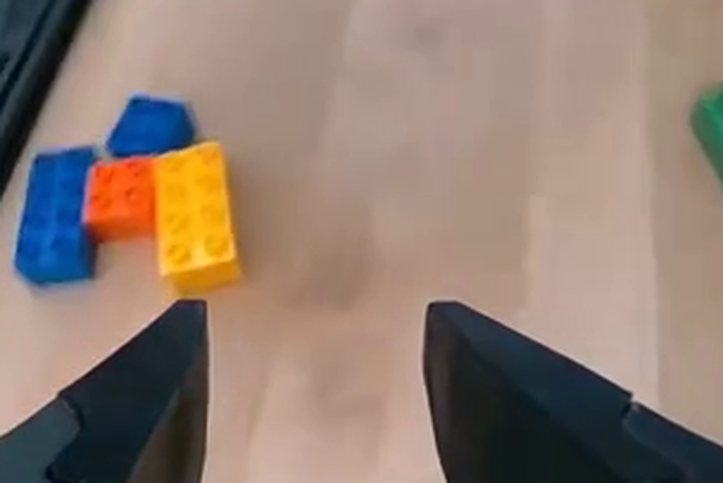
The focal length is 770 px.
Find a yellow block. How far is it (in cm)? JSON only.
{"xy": [193, 224], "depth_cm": 32.8}
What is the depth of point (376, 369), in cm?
29.4
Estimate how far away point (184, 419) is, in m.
0.083
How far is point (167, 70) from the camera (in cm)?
41.1
